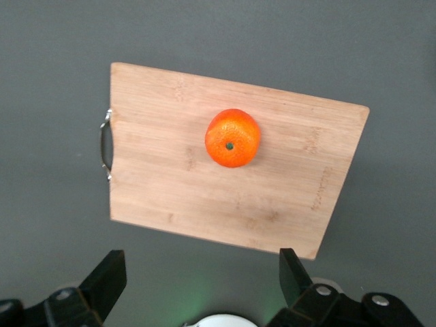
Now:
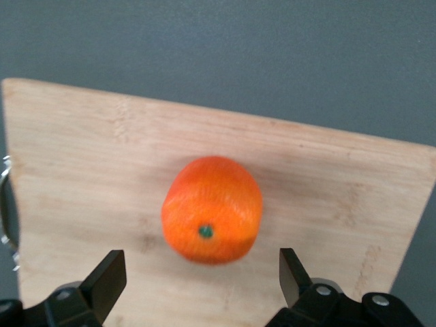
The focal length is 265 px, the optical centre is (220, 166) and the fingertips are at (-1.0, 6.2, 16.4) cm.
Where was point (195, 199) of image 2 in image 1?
[224, 128]
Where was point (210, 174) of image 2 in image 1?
[232, 116]
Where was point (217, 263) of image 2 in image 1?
[235, 165]
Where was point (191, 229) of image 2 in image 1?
[222, 144]
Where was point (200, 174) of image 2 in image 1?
[227, 116]
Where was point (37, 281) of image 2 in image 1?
[120, 190]
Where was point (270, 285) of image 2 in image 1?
[265, 193]
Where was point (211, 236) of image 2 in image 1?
[232, 148]
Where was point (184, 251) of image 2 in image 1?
[217, 157]
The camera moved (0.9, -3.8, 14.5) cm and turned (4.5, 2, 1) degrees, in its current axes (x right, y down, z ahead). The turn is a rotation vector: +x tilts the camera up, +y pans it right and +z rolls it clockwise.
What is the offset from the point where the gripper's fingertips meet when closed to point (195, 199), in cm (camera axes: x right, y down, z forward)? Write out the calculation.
Same point in image 1: (224, 128)
Lens distortion: small
Without the rotation = (224, 128) rotated by (-4.5, -2, -1) degrees = (214, 149)
Parallax in y = 149 - 199 = -50 px
Pixels from centre = 149 - 166 = -17 px
Depth = (focal length × move down - pixels from centre × move ahead) / parallax = (265 × (-3.8) - (-17) × 14.5) / (-50) = (-1007 - (-246.5)) / (-50) = -760.5 / (-50) = 15.2 cm
Right of the camera = (x - centre x) × depth / focal length = (195 - 220) × 15.2 / 265 = -1.4 cm
Down from the camera = (y - centre y) × depth / focal length = (199 - 166) × 15.2 / 265 = 1.9 cm
Offset = (right, down, depth) - fingertips = (-1.4, 1.9, 15.2) - (-1.0, 6.2, 16.4) = (-0.4, -4.3, -1.2) cm
Between the fingers? no
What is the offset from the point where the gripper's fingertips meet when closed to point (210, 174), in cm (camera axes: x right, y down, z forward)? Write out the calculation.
Same point in image 1: (232, 116)
Lens distortion: small
Without the rotation = (232, 116) rotated by (-4.5, -2, -1) degrees = (222, 137)
Parallax in y = 137 - 174 = -37 px
Pixels from centre = 137 - 166 = -29 px
Depth = (focal length × move down - pixels from centre × move ahead) / parallax = (265 × (-3.8) - (-29) × 14.5) / (-37) = (-1007 - (-420.5)) / (-37) = -586.5 / (-37) = 15.9 cm
Right of the camera = (x - centre x) × depth / focal length = (210 - 220) × 15.9 / 265 = -0.6 cm
Down from the camera = (y - centre y) × depth / focal length = (174 - 166) × 15.9 / 265 = 0.5 cm
Offset = (right, down, depth) - fingertips = (-0.6, 0.5, 15.9) - (-1.0, 6.2, 16.4) = (0.4, -5.7, -0.5) cm
Between the fingers? no
